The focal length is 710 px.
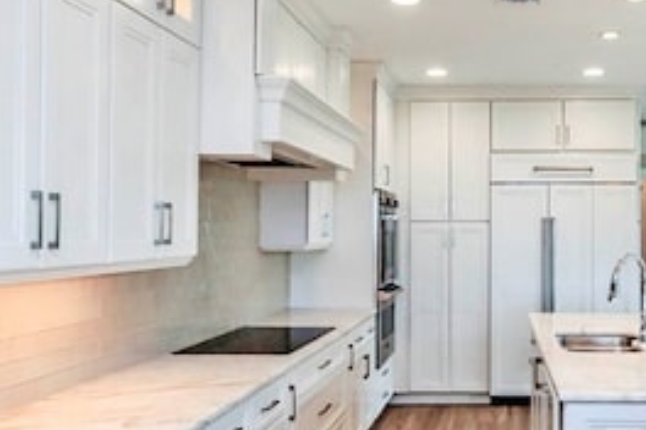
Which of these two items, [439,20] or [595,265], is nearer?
[439,20]

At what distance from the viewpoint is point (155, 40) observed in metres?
2.61

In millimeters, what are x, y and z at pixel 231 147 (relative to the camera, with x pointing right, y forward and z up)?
(-328, 2947, 261)

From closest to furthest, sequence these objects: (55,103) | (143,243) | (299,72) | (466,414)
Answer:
1. (55,103)
2. (143,243)
3. (299,72)
4. (466,414)

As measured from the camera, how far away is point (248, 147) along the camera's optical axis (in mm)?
2935

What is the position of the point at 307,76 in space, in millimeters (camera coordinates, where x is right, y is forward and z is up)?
(-50, 3737, 700)

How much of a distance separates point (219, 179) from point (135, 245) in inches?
56.0

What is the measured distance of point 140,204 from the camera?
2491 millimetres

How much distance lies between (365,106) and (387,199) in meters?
0.68

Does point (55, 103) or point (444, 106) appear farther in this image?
point (444, 106)

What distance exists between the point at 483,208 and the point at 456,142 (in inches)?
22.4

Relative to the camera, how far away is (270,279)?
4.62 m

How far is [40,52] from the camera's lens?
2000mm

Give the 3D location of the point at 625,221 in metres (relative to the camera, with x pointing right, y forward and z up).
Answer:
(2.37, 5.22, -0.04)

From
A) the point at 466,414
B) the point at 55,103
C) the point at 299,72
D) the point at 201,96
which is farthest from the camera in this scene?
the point at 466,414

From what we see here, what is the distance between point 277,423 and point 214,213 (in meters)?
1.32

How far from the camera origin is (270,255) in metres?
4.67

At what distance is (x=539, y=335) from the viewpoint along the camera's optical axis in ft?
10.9

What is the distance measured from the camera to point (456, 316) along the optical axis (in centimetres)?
551

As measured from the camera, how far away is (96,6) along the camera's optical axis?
225 centimetres

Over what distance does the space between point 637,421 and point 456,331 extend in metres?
3.30

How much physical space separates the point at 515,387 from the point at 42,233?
4.20 metres

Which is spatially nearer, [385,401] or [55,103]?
[55,103]
